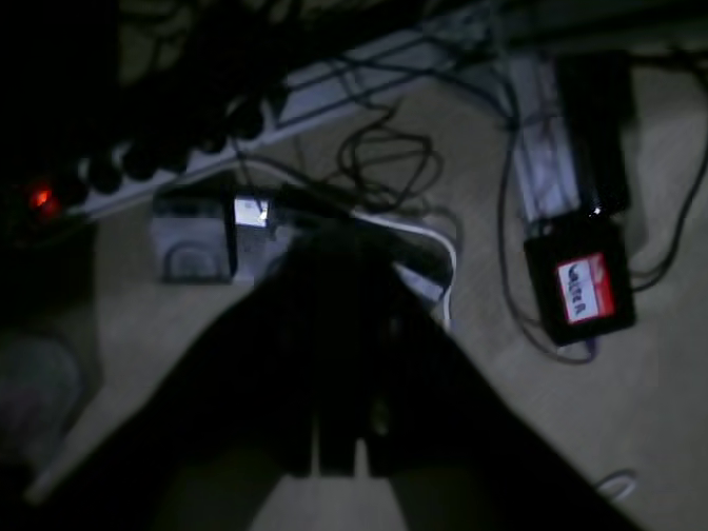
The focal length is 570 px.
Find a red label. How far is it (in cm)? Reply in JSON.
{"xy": [579, 282], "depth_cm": 63.0}
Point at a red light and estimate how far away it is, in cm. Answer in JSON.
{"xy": [43, 197], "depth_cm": 61.0}
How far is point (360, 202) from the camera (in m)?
0.708
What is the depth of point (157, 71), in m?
0.606
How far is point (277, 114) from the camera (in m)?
0.599
